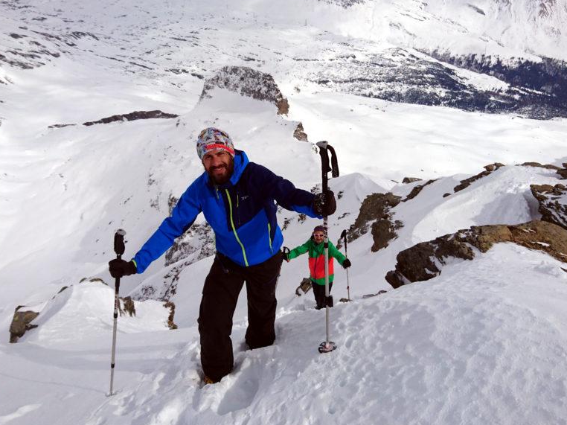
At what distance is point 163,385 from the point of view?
467 centimetres

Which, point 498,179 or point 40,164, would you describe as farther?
point 40,164

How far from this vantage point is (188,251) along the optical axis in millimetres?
28666

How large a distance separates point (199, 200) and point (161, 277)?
22.5 metres

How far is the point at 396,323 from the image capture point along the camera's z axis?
4.58m

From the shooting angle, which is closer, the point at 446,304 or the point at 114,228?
the point at 446,304

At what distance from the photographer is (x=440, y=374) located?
351cm

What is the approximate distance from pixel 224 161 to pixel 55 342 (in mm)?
7262

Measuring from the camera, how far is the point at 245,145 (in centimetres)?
3634

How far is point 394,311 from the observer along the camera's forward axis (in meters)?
4.87

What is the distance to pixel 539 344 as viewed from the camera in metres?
3.54

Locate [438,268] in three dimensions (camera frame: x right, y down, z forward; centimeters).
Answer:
(324, 115, 797)

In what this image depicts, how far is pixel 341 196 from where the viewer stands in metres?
25.2

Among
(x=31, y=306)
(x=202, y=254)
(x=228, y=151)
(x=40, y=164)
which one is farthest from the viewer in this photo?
(x=40, y=164)

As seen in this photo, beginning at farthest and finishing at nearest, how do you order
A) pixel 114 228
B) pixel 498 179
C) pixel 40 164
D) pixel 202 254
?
pixel 40 164 > pixel 114 228 > pixel 202 254 > pixel 498 179

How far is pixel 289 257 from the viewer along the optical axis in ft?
21.1

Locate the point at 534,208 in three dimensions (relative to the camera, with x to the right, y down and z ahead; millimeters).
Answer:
(9237, -168, 13958)

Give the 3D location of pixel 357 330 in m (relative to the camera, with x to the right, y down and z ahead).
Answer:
(0.92, 1.45, 4.76)

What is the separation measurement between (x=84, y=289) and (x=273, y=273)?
939 centimetres

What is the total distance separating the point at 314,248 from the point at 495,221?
918 centimetres

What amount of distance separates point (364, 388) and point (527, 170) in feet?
53.3

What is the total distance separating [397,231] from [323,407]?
11.6m

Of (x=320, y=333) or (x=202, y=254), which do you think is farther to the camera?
(x=202, y=254)
